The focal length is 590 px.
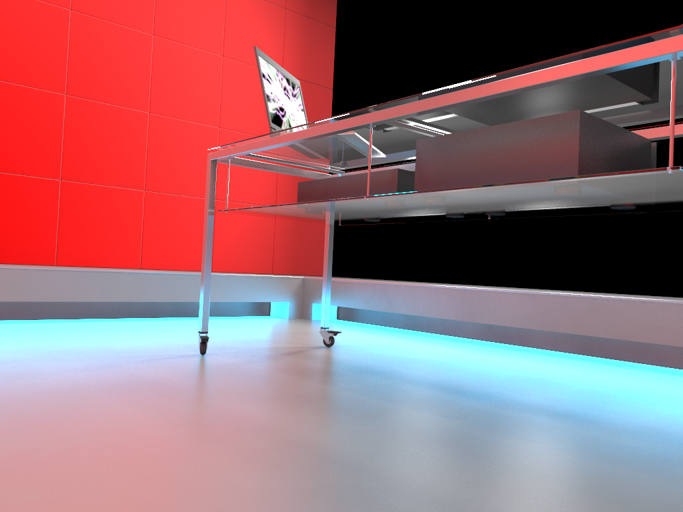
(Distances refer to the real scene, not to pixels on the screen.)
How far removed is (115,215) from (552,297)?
8.56 feet

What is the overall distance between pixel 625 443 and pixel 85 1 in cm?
367

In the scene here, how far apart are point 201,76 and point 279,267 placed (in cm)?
145

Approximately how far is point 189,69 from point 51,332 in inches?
87.3

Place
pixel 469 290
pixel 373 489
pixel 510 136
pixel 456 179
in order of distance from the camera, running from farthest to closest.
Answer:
1. pixel 469 290
2. pixel 456 179
3. pixel 510 136
4. pixel 373 489

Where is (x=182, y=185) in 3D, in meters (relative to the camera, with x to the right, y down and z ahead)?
(-1.06, -0.47, 3.92)

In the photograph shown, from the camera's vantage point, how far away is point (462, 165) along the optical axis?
1.37m

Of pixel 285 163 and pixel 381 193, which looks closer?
pixel 381 193

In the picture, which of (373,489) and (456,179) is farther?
(456,179)

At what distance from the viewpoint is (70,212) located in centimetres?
347

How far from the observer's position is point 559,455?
1019 mm

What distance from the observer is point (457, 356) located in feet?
7.29

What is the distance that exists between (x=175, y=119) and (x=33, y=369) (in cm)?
261

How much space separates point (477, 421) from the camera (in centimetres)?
123

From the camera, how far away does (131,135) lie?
370 cm

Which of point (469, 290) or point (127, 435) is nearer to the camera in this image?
point (127, 435)

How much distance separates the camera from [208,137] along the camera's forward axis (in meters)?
4.04

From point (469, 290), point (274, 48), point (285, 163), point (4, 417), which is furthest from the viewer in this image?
point (274, 48)

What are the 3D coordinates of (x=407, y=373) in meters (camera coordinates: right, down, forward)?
(0.20, 0.36, 1.80)

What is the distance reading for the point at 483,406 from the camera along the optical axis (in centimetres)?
138

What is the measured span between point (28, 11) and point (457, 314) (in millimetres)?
2877

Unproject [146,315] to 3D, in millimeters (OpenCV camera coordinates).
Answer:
(-1041, 319, 3157)

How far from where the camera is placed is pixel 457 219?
1805 mm
